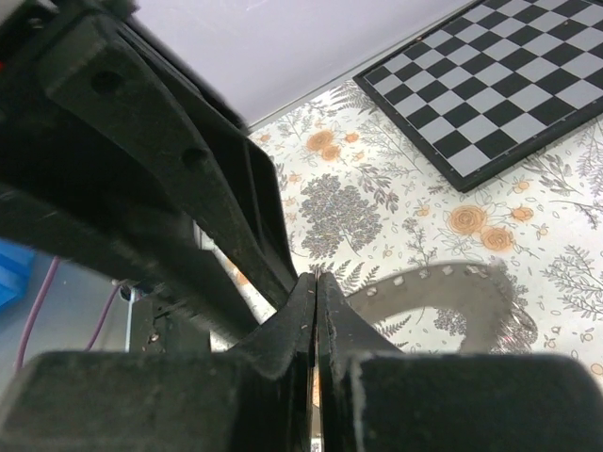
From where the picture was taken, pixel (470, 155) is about 46.3 centimetres away.
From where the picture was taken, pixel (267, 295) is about 15.2 centimetres away.
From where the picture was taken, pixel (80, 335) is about 61.9 centimetres away.
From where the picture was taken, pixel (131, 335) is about 56.7 centimetres away.
